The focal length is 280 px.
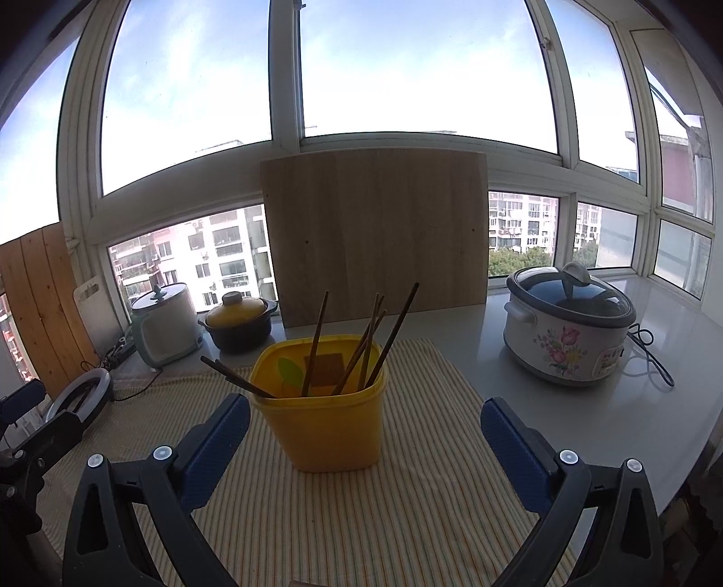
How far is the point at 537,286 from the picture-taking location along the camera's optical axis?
0.457 metres

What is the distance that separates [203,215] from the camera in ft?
2.017

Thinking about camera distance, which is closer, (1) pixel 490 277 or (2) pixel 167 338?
(2) pixel 167 338

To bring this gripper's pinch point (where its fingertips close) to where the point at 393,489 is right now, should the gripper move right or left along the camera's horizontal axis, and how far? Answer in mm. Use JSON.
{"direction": "right", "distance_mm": 34}

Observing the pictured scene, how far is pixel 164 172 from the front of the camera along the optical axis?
51.7 centimetres

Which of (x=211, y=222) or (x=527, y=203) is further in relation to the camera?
(x=527, y=203)

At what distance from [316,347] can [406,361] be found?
0.817 feet

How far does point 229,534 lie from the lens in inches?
8.52

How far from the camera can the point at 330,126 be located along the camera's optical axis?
1.973 ft

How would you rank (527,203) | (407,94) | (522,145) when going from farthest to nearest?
(527,203), (522,145), (407,94)

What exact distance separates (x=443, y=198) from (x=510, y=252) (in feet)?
1.210

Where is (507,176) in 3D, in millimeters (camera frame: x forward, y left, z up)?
(644, -410, 391)

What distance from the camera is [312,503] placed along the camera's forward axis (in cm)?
26.8

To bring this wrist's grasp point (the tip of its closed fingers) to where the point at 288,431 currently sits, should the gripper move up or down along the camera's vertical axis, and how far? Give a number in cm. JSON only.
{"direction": "down", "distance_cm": 8.5}

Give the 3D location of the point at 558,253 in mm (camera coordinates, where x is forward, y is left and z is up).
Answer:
(829, -721, 223)

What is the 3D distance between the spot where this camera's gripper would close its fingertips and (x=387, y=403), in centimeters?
31.5

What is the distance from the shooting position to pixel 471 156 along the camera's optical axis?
22.85 inches

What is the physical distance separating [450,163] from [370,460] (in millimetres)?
646

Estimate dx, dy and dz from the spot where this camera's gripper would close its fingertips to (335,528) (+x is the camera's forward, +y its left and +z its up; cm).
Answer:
(10.8, 3.2, -19.9)

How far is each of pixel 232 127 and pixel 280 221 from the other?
0.305 meters

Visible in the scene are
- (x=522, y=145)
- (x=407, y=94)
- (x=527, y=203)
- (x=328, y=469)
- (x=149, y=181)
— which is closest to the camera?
(x=328, y=469)

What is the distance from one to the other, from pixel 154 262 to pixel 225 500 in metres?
0.730

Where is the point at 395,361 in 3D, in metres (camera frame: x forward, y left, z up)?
(0.521, -0.061, -0.090)

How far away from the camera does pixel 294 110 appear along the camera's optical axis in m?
0.517

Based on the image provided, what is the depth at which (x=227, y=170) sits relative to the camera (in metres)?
0.549

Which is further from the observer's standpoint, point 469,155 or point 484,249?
point 484,249

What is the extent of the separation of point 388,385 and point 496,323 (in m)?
0.339
